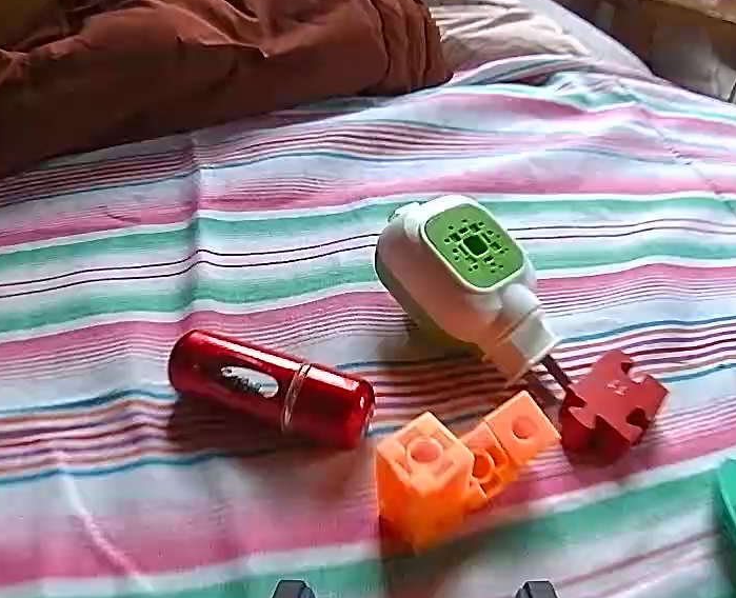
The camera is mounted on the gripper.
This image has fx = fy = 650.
Question: Depth of the spot at pixel (x=54, y=495) from the viewer? Round it.
Answer: 7in

Question: Quick check: how far is the spot at pixel (x=108, y=293) from the spot at pixel (x=95, y=434)? Round it.
Answer: 3in

Question: Depth of the spot at pixel (x=274, y=150) from the viewer? Round it.
Answer: 14in

